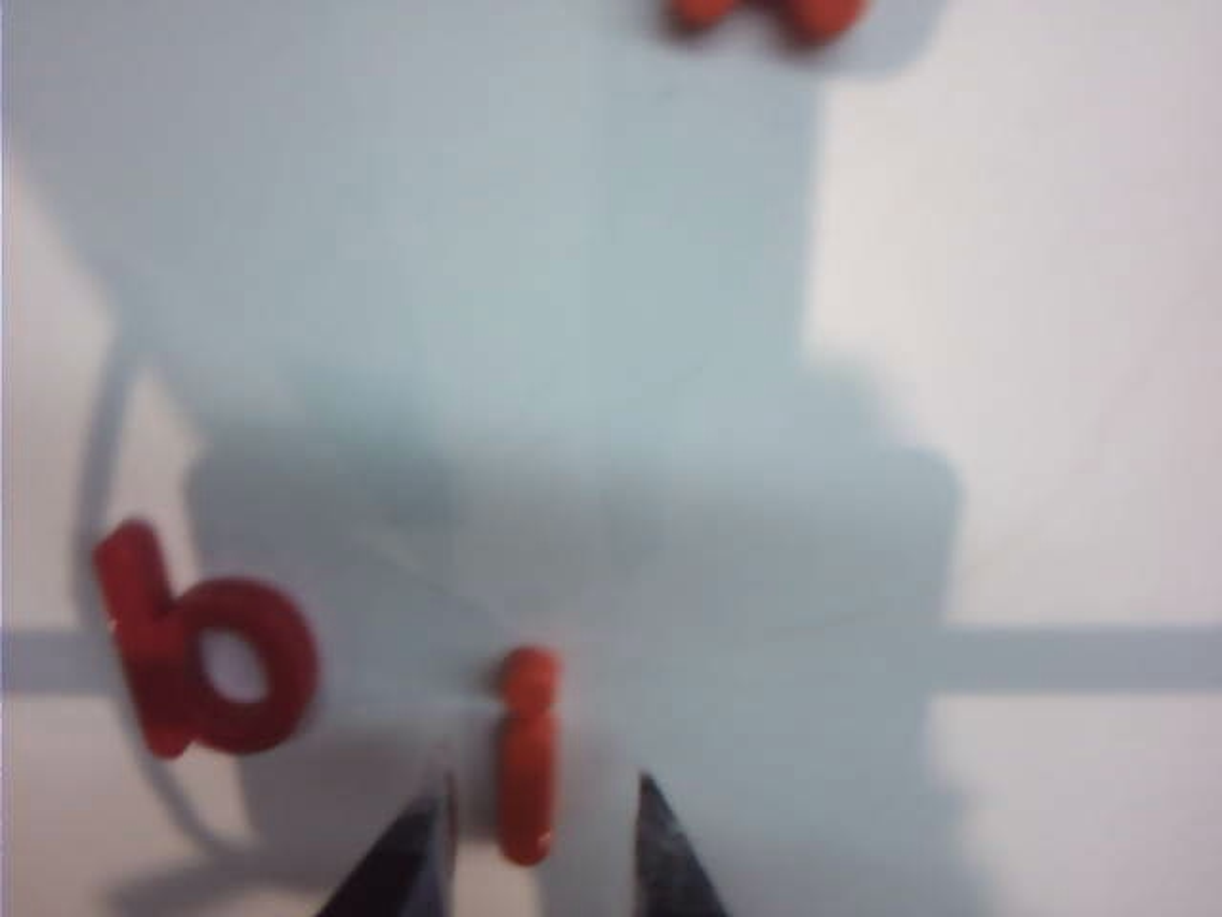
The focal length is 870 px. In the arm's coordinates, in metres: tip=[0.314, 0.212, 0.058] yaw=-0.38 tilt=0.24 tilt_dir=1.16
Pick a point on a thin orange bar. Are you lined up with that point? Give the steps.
Thin orange bar: pixel (529, 755)
Where the gripper would land: (557, 679)
Offset right in the image ≈ -0.003 m
Offset up in the image ≈ -0.011 m
Image right, in the arm's axes = (cos(yaw), sin(yaw)) = (cos(-0.38), sin(-0.38)) = (0.929, -0.371)
Image up, in the arm's axes = (-sin(yaw), cos(yaw)) = (0.371, 0.929)
Move = offset right × image right + offset up × image up = -0.003 × (0.929, -0.371) + (-0.011) × (0.371, 0.929) = (-0.007, -0.009) m
Goal = tip + move = (0.314, 0.212) + (-0.007, -0.009) = (0.307, 0.203) m
Distance to move = √((-0.007)² + (-0.009)²) = 0.011 m
Lined up (within 0.02 m)? 0.011 < 0.02, so yes
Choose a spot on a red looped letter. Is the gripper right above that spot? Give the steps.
Red looped letter: pixel (201, 660)
Where the gripper would land: (557, 679)
Offset right in the image ≈ -0.047 m
Offset up in the image ≈ 0.003 m
Image right, in the arm's axes = (cos(yaw), sin(yaw)) = (cos(-0.38), sin(-0.38)) = (0.929, -0.371)
Image up, in the arm's axes = (-sin(yaw), cos(yaw)) = (0.371, 0.929)
Move = offset right × image right + offset up × image up = -0.047 × (0.929, -0.371) + 0.003 × (0.371, 0.929) = (-0.043, 0.020) m
Goal = tip + move = (0.314, 0.212) + (-0.043, 0.020) = (0.271, 0.232) m
Distance to move = √((-0.043)² + 0.020²) = 0.047 m
Lined up (within 0.02 m)? 0.047 ≥ 0.02, so no
